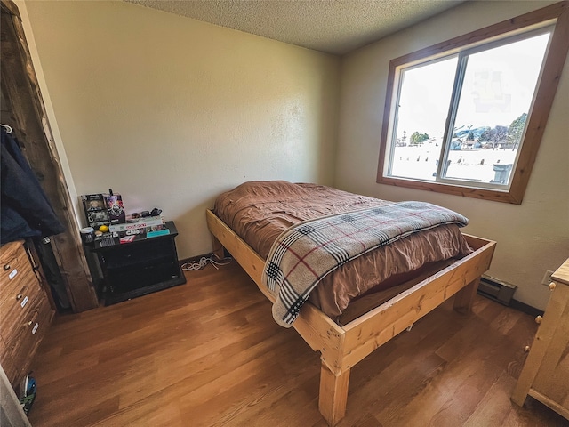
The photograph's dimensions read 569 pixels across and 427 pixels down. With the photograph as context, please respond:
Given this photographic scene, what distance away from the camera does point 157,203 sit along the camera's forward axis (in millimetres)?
2234

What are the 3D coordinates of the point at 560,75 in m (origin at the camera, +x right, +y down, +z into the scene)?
(1.79, -0.89, 1.49)

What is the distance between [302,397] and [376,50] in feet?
10.5

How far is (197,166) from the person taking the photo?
2.34m

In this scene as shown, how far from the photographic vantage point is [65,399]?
1.16 m

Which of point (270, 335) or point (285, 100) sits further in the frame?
point (285, 100)

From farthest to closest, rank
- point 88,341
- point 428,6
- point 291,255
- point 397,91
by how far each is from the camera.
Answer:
point 397,91 → point 428,6 → point 88,341 → point 291,255

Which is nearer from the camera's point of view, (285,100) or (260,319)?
(260,319)

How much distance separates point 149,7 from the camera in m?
1.88

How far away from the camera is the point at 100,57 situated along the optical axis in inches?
70.5

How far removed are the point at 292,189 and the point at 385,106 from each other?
138cm

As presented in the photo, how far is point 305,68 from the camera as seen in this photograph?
108 inches

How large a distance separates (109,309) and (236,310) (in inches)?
39.4

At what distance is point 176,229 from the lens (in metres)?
2.10

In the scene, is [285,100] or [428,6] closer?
[428,6]

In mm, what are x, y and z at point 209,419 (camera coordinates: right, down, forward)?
(-351, 960, 1075)

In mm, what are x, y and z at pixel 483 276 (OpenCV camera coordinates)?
(1689, 533, 1958)

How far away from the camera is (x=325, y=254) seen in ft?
3.31

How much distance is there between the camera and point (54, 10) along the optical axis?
1606mm

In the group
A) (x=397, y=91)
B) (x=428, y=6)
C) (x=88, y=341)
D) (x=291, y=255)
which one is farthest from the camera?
(x=397, y=91)

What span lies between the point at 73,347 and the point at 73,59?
2022 mm

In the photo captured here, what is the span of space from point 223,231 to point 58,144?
1.35m

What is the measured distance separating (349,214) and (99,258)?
194 centimetres
